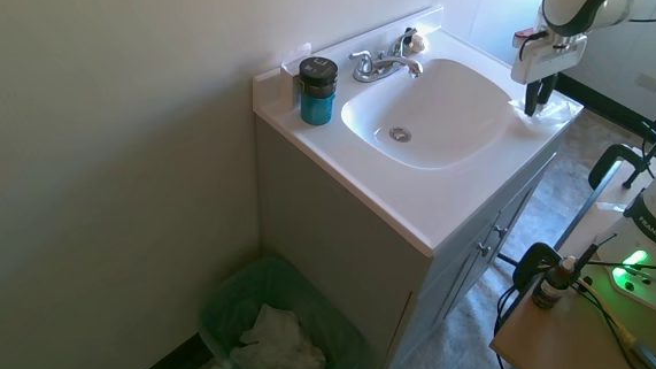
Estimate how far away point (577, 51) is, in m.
0.940
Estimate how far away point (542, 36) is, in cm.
86.2
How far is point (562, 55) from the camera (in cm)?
91.3
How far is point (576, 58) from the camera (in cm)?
94.9
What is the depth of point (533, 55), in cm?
85.2
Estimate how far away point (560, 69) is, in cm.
93.3
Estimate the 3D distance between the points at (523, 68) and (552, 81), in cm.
13.0
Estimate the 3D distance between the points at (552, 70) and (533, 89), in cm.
5.0
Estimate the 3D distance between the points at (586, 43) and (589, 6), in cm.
26.8
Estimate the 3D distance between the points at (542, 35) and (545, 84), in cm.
14.2
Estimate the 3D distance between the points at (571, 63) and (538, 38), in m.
0.143
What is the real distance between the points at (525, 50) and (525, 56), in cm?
1.3
